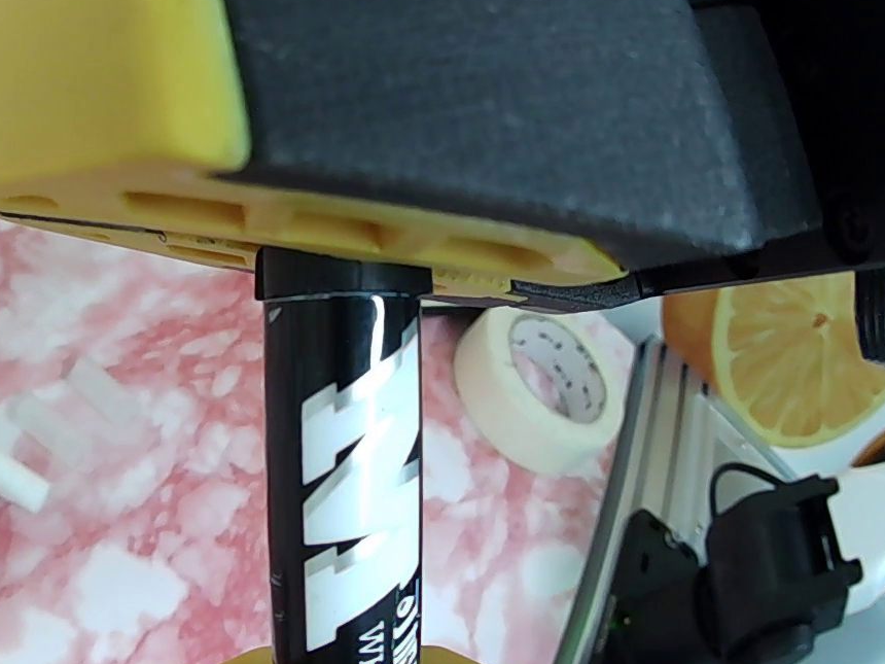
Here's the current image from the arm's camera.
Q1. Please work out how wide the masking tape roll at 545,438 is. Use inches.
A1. The masking tape roll at 545,438: about 4 inches.

